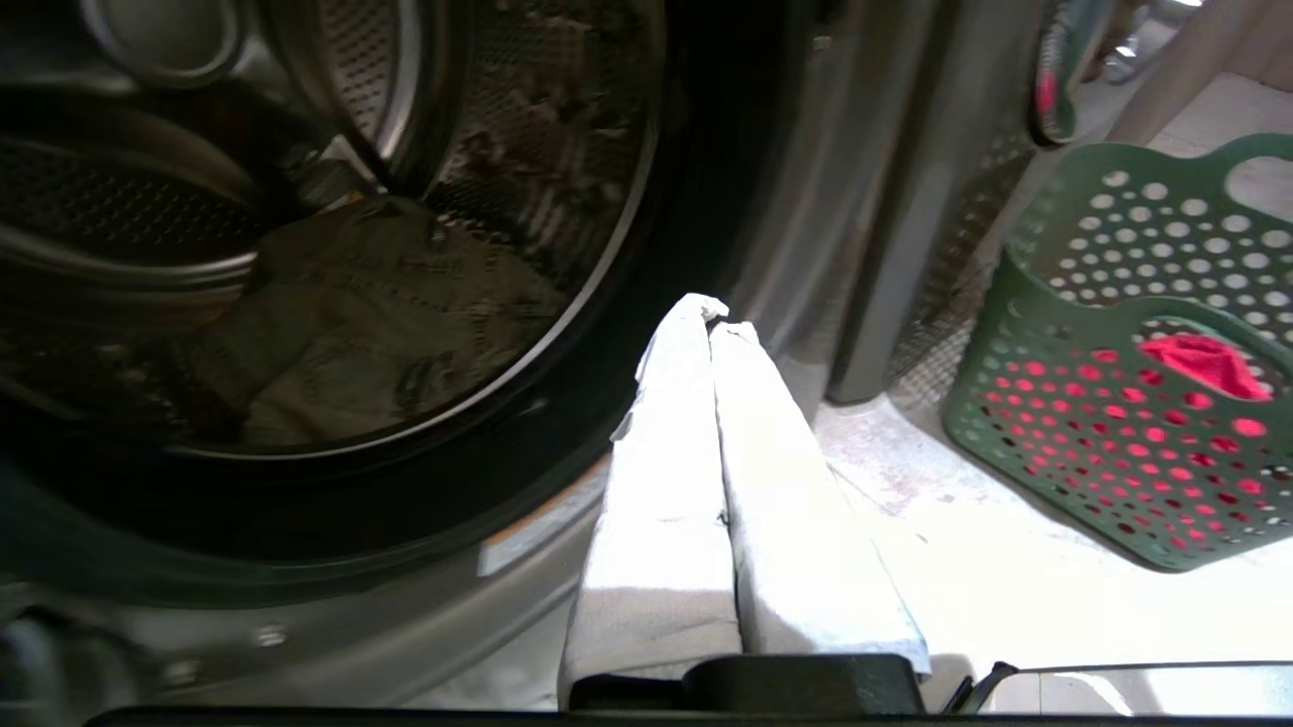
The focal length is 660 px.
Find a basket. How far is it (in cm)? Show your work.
Location: (1142, 261)
Edge pixels: (1117, 144), (1117, 548)
Span in pixels = 548 - 144 = 404 px
Real span ≈ 44.3 cm
Distance = focal length · real span / span in pixels = 660 · 44.3 / 404 = 72.4 cm
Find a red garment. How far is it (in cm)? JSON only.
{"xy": [1200, 356], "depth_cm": 73.5}
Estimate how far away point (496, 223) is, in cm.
68.9
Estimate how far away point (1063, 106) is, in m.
0.620
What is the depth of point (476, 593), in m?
0.416
